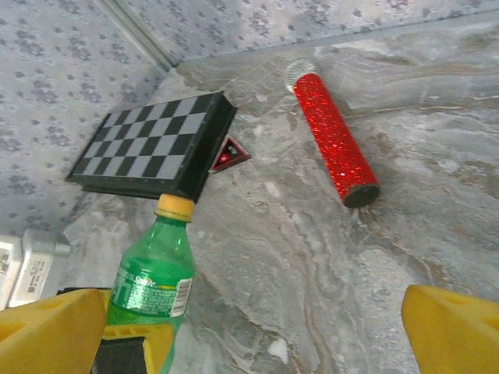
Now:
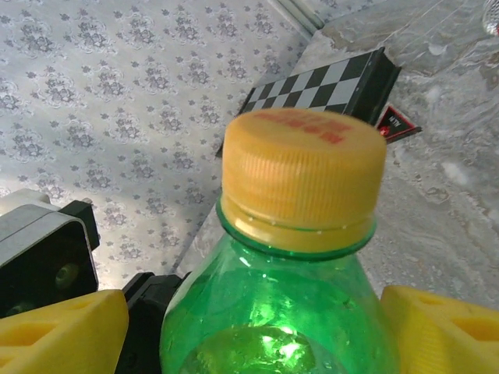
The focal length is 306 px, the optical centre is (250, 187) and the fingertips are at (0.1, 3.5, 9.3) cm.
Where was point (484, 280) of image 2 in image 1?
[290, 264]
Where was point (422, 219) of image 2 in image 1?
[252, 225]
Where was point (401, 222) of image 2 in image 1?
[237, 230]
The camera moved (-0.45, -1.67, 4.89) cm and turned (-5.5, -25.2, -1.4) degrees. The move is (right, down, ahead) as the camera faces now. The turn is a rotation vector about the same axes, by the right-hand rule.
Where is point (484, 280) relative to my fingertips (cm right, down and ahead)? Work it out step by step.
Match in image 1: (290, 264)
Lens distortion: too large to triangulate
Depth by eye: about 22.9 cm
Right of the camera: about 17.8 cm
Down from the camera: about 7.1 cm
Offset = (right, down, depth) - fingertips = (17.8, 7.1, 22.9) - (0.1, 3.5, 9.3) = (17.7, 3.6, 13.6) cm
Would the fingertips close on that exact spot? no
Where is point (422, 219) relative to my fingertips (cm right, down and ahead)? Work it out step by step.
Match in image 1: (252, 225)
Lens distortion: small, but the point shifts too little to triangulate reliably
Depth by eye: about 28.8 cm
Right of the camera = (x - centre x) * depth / focal length = (422 - 250) * 28.8 / 306 = 16.2 cm
Down from the camera = (y - centre y) * depth / focal length = (219 - 187) * 28.8 / 306 = 3.0 cm
Offset = (right, down, depth) - fingertips = (16.2, 3.0, 28.8) - (0.1, 3.5, 9.3) = (16.1, -0.5, 19.5) cm
Would the fingertips close on that exact spot? no
